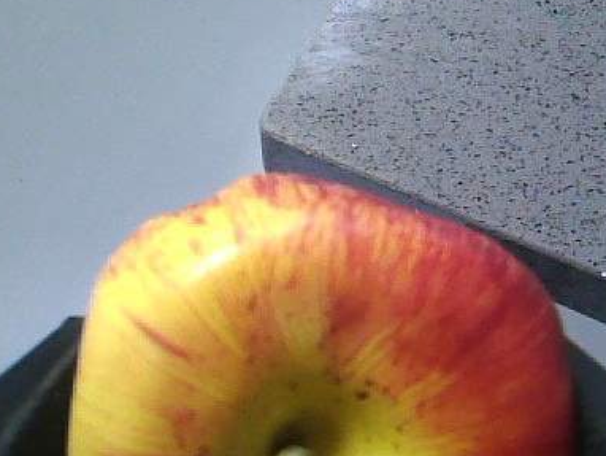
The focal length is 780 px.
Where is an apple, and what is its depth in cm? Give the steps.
Position in the image: (322, 380)
Opposite edges: (76, 380), (570, 380)
Size in pixels = 570 - 76 = 494 px
True size: about 5.9 cm
Depth = focal length * true size / size in pixels = 780 * 5.9 / 494 = 9.3 cm
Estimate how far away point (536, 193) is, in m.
0.341
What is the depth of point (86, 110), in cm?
142.1
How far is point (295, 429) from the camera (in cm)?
9.4
